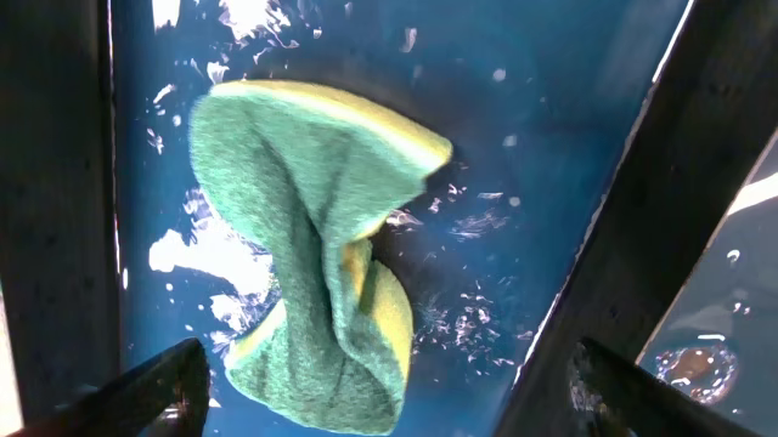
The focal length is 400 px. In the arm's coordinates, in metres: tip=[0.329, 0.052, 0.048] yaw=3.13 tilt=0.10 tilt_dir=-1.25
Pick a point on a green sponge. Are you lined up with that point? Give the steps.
Green sponge: at (311, 162)
Going straight down, the gripper lands at: (393, 254)
Error right in the image ≈ -0.020 m
Error up in the image ≈ 0.044 m
Image right, in the arm's axes = (cos(yaw), sin(yaw)) = (cos(3.13), sin(3.13)) = (-1.000, 0.012)
Image up, in the arm's axes = (-sin(yaw), cos(yaw)) = (-0.012, -1.000)
Move = error right · image right + error up · image up = -0.020 · (-1.000, 0.012) + 0.044 · (-0.012, -1.000) = (0.019, -0.044) m
New position = tip + move = (0.329, 0.052) + (0.019, -0.044) = (0.348, 0.008) m
Length of the move = √(0.019² + (-0.044)²) = 0.048 m
Lined up (within 0.02 m)? 0.048 ≥ 0.02, so no
